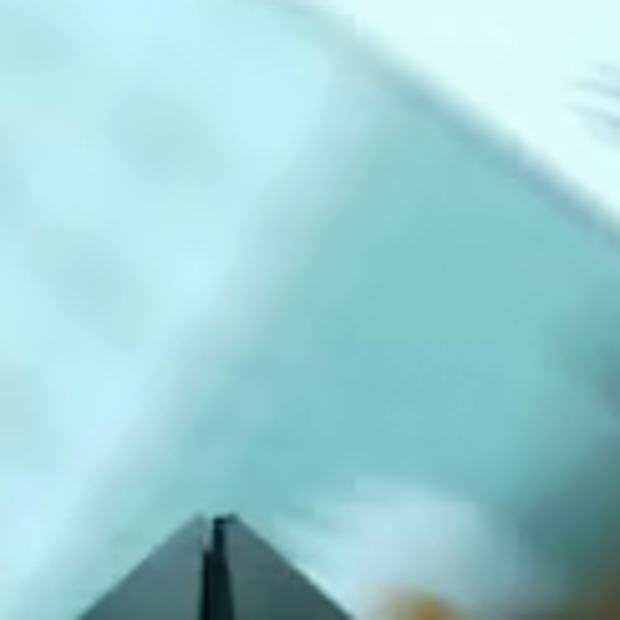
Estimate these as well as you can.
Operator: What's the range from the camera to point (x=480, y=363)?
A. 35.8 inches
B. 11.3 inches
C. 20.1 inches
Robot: C. 20.1 inches
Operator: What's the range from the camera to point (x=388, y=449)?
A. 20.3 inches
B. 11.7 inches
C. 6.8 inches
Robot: A. 20.3 inches
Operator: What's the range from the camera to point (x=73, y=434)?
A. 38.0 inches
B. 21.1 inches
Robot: B. 21.1 inches
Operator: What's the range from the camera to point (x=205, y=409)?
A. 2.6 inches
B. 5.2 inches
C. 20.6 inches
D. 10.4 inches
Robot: C. 20.6 inches
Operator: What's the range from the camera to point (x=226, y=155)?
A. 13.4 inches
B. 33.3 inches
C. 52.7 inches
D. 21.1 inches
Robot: D. 21.1 inches
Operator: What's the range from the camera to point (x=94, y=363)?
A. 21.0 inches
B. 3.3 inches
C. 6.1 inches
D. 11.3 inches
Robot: A. 21.0 inches
